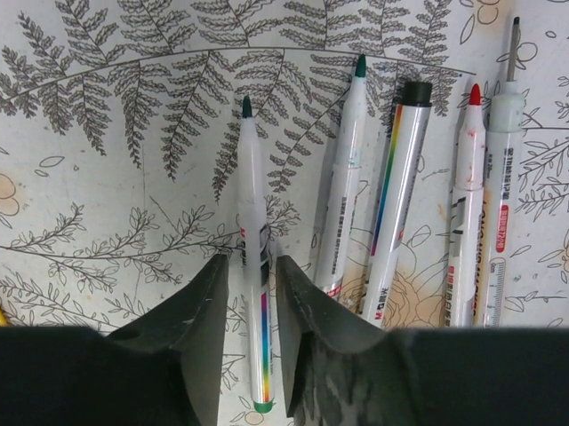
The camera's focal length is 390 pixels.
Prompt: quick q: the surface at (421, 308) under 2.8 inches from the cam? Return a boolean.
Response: false

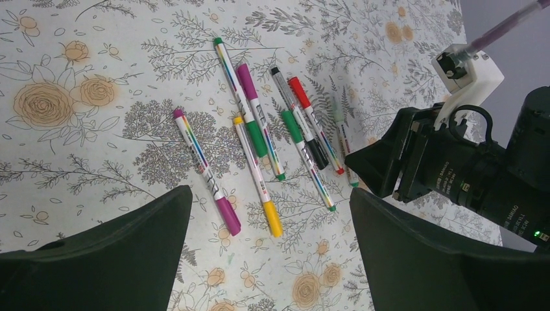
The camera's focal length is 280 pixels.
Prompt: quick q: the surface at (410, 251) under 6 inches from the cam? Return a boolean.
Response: true

